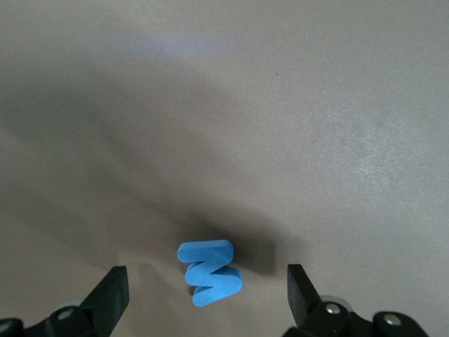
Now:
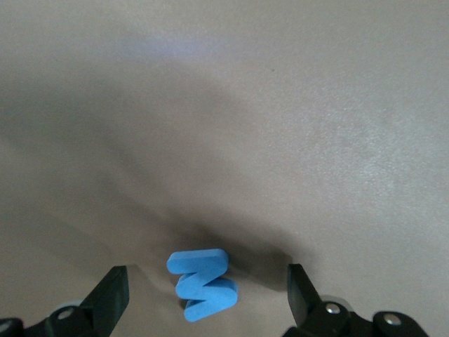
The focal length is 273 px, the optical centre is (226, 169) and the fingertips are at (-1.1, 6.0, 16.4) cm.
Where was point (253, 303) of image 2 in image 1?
[256, 290]
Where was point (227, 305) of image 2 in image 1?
[233, 291]
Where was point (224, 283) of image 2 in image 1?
[229, 271]
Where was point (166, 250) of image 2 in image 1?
[175, 241]
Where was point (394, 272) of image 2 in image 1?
[387, 262]
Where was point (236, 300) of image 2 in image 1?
[240, 287]
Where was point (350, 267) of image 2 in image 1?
[346, 258]
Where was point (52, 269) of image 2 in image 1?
[60, 258]
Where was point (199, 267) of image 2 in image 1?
[207, 257]
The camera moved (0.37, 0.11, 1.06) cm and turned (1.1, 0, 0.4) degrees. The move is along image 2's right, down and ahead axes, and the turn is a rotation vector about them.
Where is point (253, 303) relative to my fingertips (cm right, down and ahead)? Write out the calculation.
In image 1: (256, 290)
Lens distortion: small
Corrected for the turn = (256, 290) rotated by (-1.1, 0, -0.4) degrees = (257, 296)
Parallax in y = 296 − 303 = -7 px, too small to triangulate
Estimated depth ≈ 15.2 cm
Right of the camera = (x − centre x) × depth ÷ focal length = (253 − 226) × 15.2 ÷ 273 = 1.5 cm
Down from the camera = (y − centre y) × depth ÷ focal length = (303 − 169) × 15.2 ÷ 273 = 7.5 cm
From the fingertips = (right, down, depth) − fingertips = (1.5, 7.5, 15.2) − (-1.1, 6.0, 16.4) = (2.6, 1.5, -1.2) cm
Is that point where the fingertips would close? maybe
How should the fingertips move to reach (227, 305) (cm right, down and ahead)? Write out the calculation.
In image 1: (233, 291)
Lens distortion: small
Corrected for the turn = (233, 291) rotated by (-1.1, 0, -0.4) degrees = (234, 297)
Parallax in y = 297 − 305 = -8 px, too small to triangulate
Estimated depth ≈ 14.5 cm
Right of the camera = (x − centre x) × depth ÷ focal length = (227 − 226) × 14.5 ÷ 273 = 0.1 cm
Down from the camera = (y − centre y) × depth ÷ focal length = (305 − 169) × 14.5 ÷ 273 = 7.2 cm
From the fingertips = (right, down, depth) − fingertips = (0.1, 7.2, 14.5) − (-1.1, 6.0, 16.4) = (1.2, 1.2, -1.9) cm
Is that point where the fingertips would close? maybe
